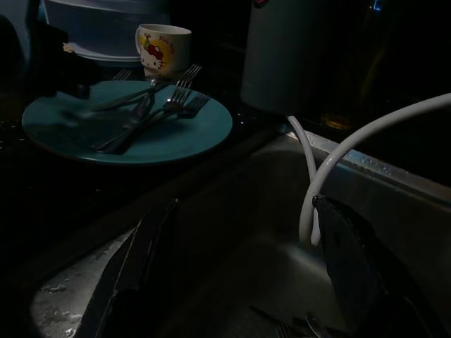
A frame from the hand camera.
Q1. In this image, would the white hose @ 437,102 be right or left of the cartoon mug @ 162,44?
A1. Right.

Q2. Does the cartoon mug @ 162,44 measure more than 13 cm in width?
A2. No.

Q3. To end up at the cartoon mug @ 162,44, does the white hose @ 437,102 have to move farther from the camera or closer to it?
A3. Farther.

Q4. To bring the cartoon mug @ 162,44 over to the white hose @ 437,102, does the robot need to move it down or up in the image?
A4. Down.

